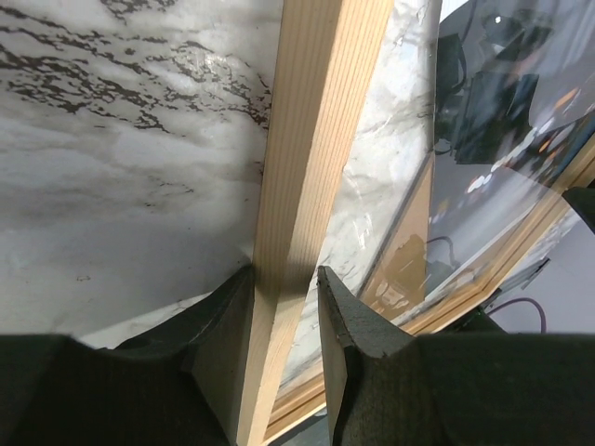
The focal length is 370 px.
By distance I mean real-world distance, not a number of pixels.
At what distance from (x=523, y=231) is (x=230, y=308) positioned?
0.38m

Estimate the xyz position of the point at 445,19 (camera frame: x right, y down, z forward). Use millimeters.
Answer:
(46, -66, 114)

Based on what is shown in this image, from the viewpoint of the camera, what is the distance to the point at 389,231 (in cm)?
20.3

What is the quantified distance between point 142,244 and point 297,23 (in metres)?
0.07

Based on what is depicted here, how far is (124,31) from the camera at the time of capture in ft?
0.23

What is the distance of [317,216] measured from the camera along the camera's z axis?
11.7cm

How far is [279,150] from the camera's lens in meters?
0.11

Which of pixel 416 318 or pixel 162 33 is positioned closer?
pixel 162 33

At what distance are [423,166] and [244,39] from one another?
11.8cm

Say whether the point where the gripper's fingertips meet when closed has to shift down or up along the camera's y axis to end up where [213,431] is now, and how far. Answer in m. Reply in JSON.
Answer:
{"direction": "down", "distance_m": 0.033}

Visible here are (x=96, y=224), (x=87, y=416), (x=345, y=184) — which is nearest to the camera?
(x=87, y=416)

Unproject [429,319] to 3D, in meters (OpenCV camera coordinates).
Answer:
(0.142, 0.102, 0.402)

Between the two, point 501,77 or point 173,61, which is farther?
point 501,77

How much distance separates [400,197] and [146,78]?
136 millimetres

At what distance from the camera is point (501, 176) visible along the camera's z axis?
238mm

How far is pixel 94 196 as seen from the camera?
89 millimetres

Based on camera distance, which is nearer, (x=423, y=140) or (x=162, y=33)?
(x=162, y=33)

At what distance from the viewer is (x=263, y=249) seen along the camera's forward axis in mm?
132

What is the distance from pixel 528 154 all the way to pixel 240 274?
216 millimetres

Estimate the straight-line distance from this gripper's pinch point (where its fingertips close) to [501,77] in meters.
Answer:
0.12

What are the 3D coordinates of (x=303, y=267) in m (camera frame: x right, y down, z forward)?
(0.001, 0.014, 0.131)

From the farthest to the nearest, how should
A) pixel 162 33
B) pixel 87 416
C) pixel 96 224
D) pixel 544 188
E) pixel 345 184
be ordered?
1. pixel 544 188
2. pixel 345 184
3. pixel 96 224
4. pixel 162 33
5. pixel 87 416

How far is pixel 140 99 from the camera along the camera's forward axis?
8.0cm

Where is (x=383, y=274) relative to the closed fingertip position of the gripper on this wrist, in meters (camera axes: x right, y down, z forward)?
(0.060, 0.012, 0.084)

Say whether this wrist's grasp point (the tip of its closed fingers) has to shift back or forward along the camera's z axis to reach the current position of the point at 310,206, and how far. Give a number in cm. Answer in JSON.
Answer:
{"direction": "back", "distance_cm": 3.7}

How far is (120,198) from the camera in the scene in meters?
0.09

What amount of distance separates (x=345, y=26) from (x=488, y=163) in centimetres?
16.6
